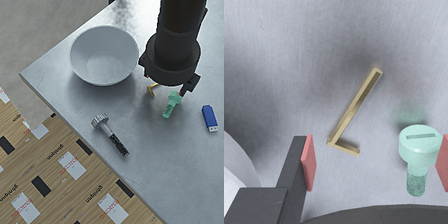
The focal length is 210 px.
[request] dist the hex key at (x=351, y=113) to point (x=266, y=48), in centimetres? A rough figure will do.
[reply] My estimate is 5 centimetres.
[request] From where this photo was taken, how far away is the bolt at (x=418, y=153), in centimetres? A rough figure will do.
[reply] The camera is 11 centimetres from the bolt at (x=418, y=153).
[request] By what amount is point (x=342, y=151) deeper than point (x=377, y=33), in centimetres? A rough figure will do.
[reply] 4 centimetres more distance.
